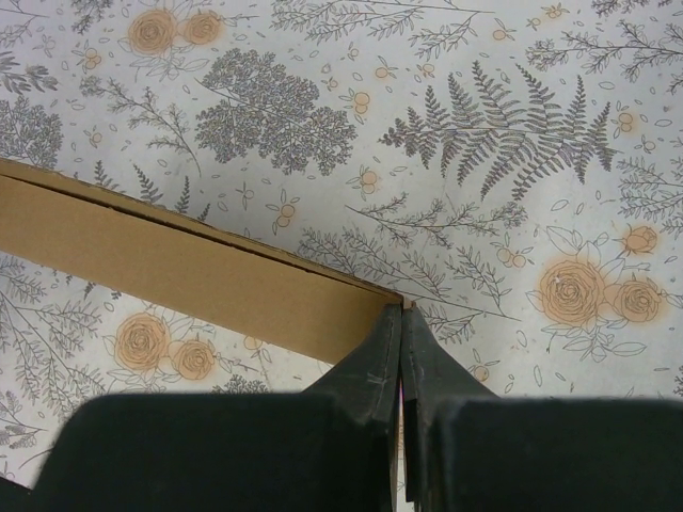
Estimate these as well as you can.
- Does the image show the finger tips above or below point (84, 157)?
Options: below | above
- below
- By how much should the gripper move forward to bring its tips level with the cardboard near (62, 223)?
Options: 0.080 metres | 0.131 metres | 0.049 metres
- 0.049 metres
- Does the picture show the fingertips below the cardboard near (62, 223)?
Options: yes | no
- yes
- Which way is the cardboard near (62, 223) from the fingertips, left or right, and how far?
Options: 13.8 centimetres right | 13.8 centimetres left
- 13.8 centimetres left
